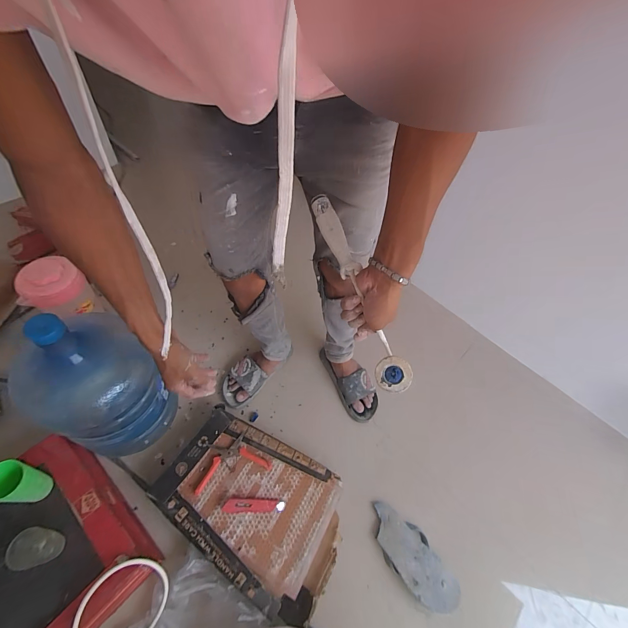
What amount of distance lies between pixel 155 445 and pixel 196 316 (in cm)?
43.4

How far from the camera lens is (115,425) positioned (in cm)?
72.3

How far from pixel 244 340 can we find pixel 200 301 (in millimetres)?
222

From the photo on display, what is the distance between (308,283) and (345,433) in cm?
51.3

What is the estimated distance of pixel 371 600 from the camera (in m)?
0.81

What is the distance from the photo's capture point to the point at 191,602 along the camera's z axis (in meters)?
0.72

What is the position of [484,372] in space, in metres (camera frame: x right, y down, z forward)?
(0.606, 0.206, 1.142)

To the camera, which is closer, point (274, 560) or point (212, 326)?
point (274, 560)

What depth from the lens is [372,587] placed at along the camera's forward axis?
2.712 feet

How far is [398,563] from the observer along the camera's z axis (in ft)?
2.66

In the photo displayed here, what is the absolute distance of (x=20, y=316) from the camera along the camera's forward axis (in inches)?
40.18

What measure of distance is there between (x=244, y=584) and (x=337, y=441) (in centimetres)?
42.1

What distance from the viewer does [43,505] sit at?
2.479 feet

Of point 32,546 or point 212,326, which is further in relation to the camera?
point 212,326

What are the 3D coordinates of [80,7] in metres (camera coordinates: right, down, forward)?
(-0.128, -0.168, 0.176)

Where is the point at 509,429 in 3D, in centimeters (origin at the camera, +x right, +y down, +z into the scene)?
(65.1, 38.4, 107.4)

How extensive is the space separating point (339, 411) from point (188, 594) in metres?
0.58

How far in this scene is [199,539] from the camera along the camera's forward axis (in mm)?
732

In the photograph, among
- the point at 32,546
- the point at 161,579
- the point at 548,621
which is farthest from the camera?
the point at 548,621

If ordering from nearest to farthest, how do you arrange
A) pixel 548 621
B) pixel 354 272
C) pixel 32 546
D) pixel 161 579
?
pixel 354 272 → pixel 32 546 → pixel 161 579 → pixel 548 621

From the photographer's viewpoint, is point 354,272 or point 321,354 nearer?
point 354,272

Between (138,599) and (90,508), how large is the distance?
0.23 meters

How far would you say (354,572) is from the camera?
0.84 m
